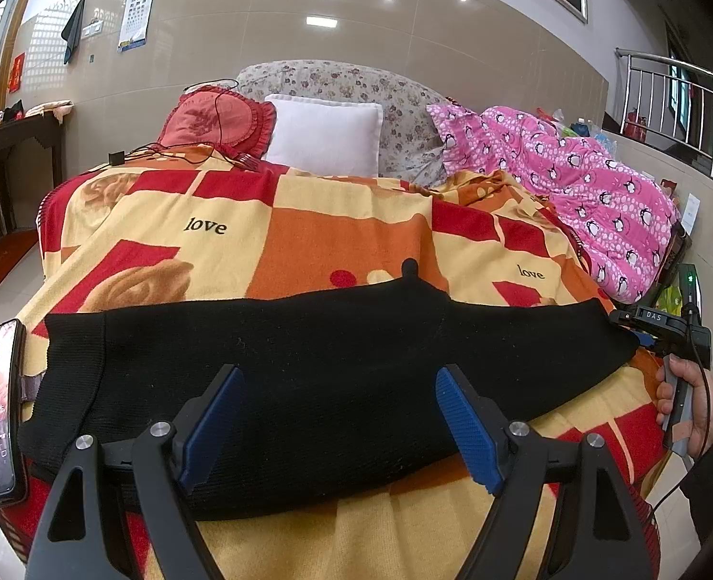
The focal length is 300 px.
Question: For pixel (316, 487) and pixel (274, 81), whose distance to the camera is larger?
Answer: pixel (274, 81)

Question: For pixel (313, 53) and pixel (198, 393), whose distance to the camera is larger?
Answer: pixel (313, 53)

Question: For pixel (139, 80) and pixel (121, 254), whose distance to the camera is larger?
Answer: pixel (139, 80)

